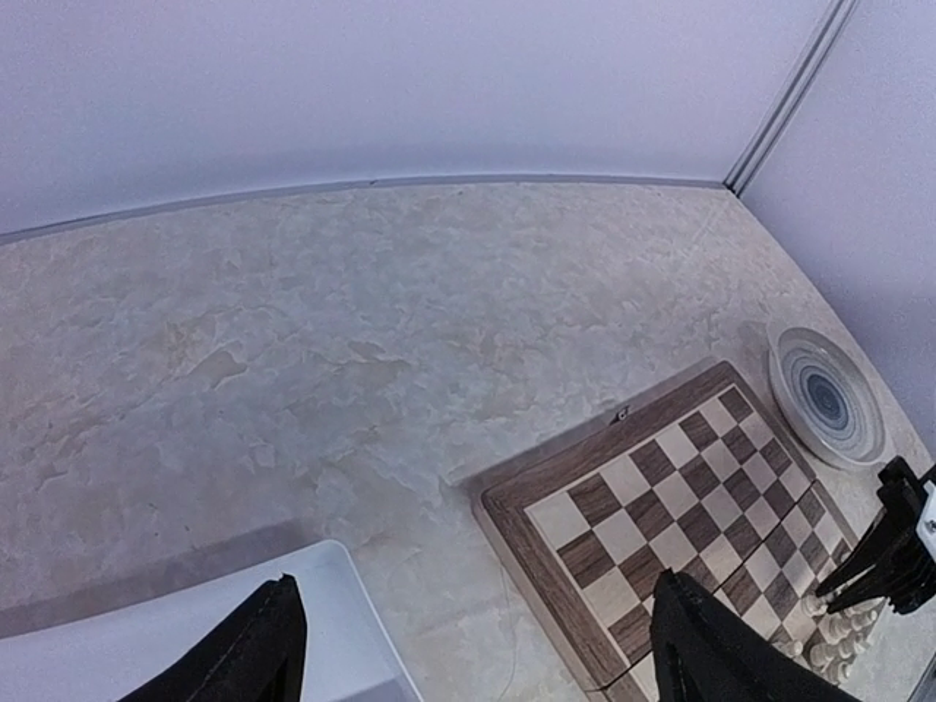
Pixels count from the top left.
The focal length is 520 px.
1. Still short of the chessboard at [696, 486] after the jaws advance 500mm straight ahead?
Nope
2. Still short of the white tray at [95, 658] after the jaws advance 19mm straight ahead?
Yep
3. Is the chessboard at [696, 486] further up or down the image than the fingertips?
In the image, the chessboard at [696, 486] appears further up.
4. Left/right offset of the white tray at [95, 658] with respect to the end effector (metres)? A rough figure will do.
About 0.21m left, I think.
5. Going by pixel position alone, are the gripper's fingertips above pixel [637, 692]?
Yep.
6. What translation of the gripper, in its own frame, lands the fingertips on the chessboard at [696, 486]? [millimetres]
Move the gripper 170mm right, 159mm down and 210mm forward.
